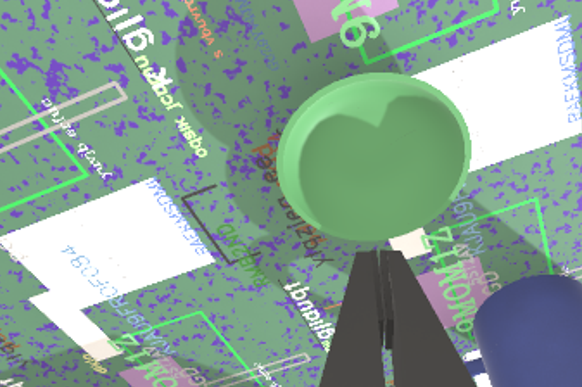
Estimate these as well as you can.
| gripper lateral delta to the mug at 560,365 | 10 centimetres right |
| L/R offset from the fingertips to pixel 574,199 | 12 centimetres right |
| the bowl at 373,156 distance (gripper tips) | 10 centimetres |
